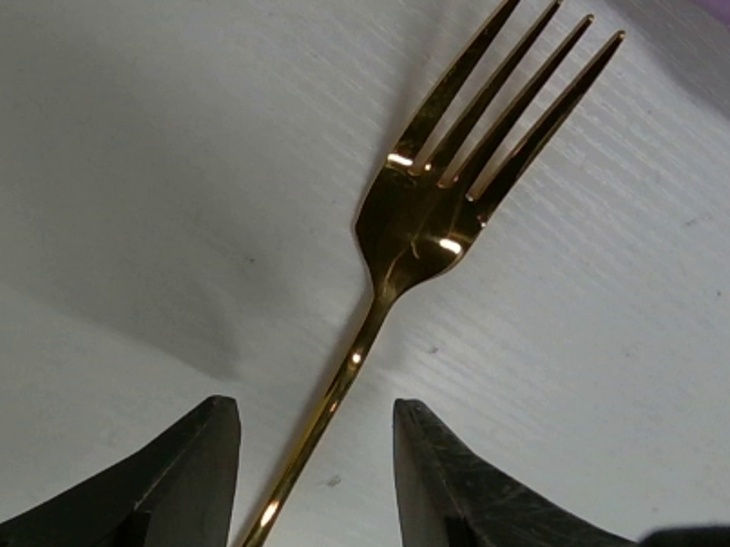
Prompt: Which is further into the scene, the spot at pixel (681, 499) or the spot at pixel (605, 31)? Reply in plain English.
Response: That's the spot at pixel (681, 499).

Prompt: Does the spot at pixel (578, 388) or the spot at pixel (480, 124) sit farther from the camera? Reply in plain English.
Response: The farther one is the spot at pixel (578, 388).

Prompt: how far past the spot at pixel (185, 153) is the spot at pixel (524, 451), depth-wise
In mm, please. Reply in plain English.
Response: 39 millimetres, approximately.

